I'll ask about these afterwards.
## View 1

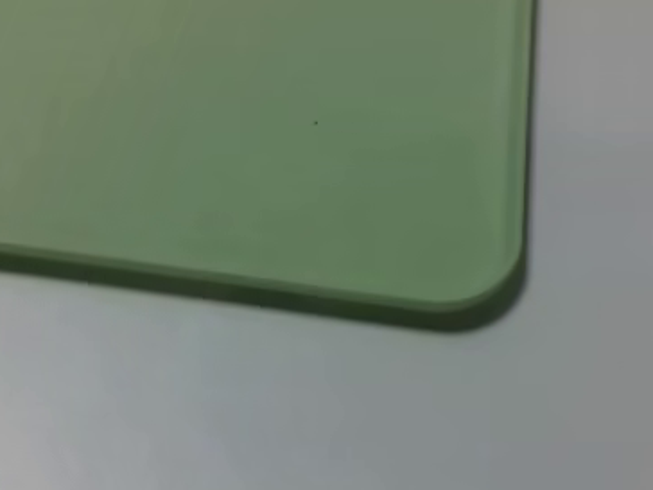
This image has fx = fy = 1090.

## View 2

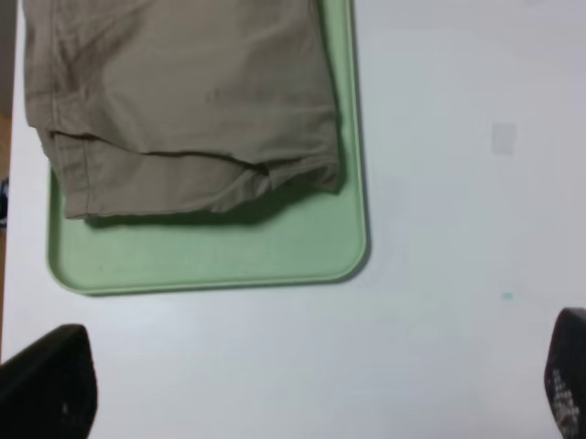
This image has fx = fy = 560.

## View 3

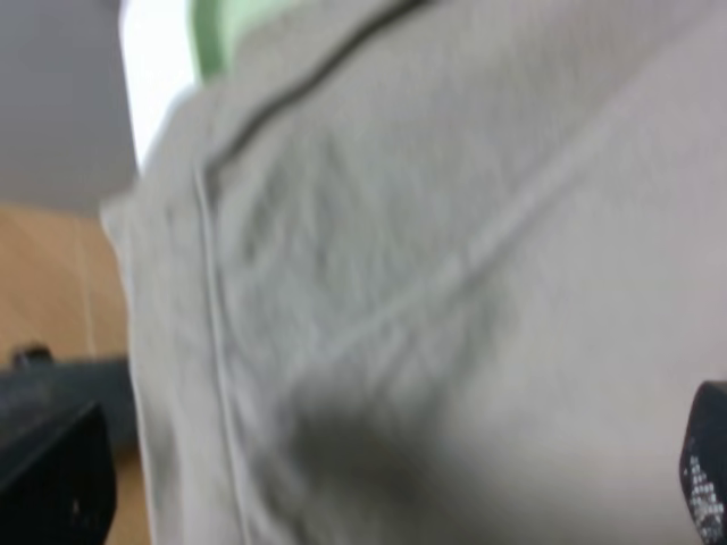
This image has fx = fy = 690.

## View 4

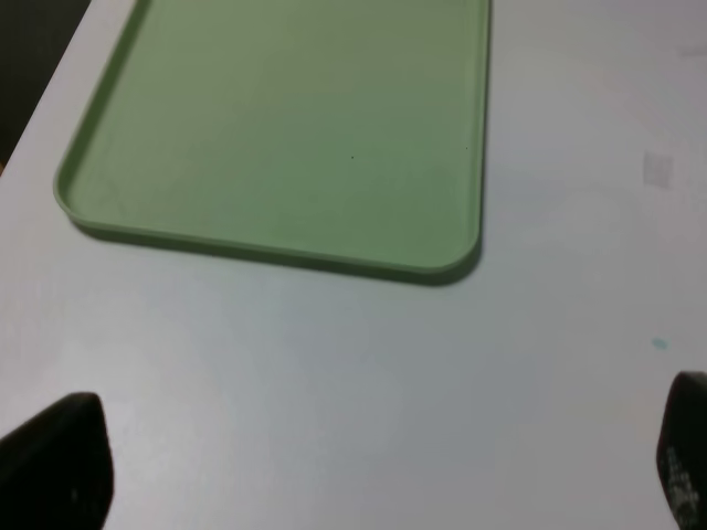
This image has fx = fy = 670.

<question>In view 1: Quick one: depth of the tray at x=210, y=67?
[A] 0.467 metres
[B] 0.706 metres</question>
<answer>[A]</answer>
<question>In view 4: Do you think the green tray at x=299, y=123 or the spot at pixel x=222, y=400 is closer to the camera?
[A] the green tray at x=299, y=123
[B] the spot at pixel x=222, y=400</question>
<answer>[B]</answer>
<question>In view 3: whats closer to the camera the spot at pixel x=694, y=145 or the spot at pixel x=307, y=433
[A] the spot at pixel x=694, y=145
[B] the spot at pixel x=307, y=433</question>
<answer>[A]</answer>
